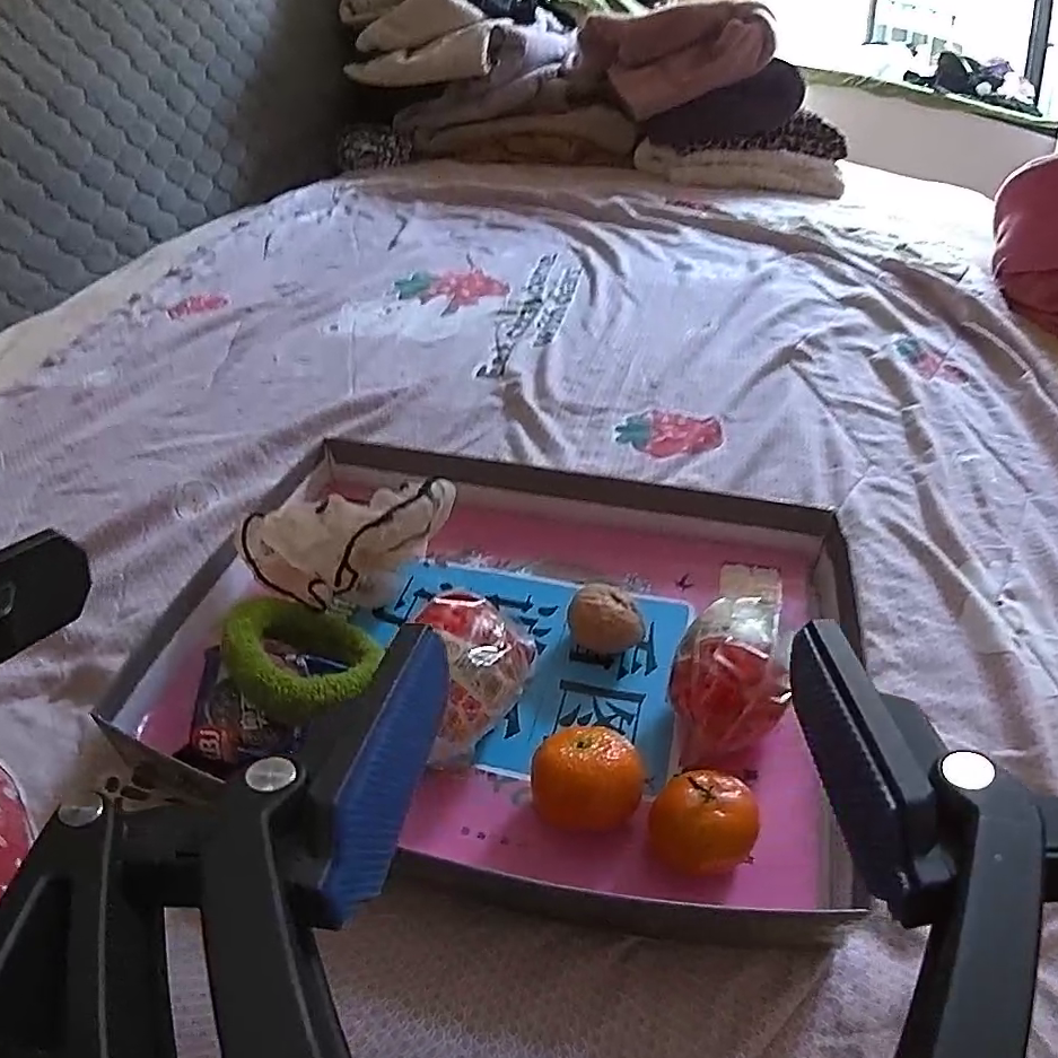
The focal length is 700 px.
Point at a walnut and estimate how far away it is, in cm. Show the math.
Location: (610, 618)
Endpoints: (567, 618), (643, 618)
Size in the image = 643 − 567 = 76 px
Actual size ≈ 3.3 cm
Distance = focal length × actual size / size in the image = 700 × 3.3 / 76 = 30.4 cm
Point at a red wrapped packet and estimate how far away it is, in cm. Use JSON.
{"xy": [732, 676], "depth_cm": 24.3}
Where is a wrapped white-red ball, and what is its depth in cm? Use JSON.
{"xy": [472, 676], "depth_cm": 23.6}
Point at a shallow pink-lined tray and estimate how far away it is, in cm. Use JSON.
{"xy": [841, 569], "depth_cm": 33.3}
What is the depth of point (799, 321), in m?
0.624
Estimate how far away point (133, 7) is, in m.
0.653
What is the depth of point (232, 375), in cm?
49.1
